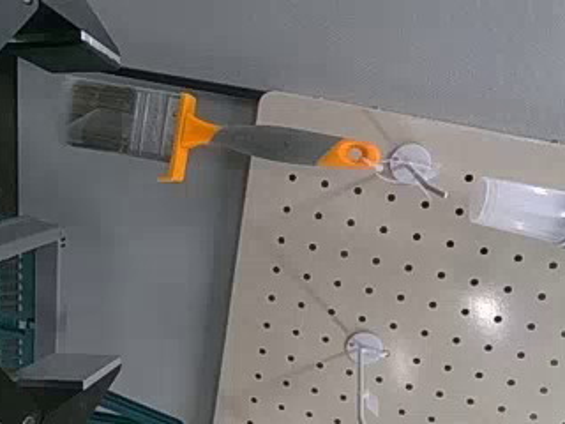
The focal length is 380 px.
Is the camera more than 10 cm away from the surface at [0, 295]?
yes

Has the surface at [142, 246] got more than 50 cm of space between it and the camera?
no

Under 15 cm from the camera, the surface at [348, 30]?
no

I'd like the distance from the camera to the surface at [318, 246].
34.0 cm

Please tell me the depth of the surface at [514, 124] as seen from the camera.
30.9 cm

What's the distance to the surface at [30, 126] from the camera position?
39.8 cm

